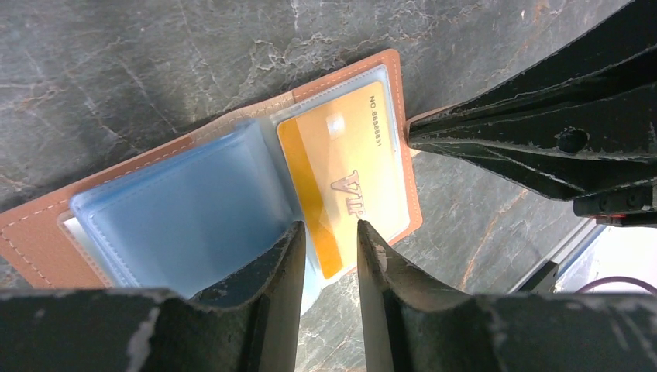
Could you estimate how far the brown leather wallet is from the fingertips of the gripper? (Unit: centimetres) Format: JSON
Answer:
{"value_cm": 10.0}
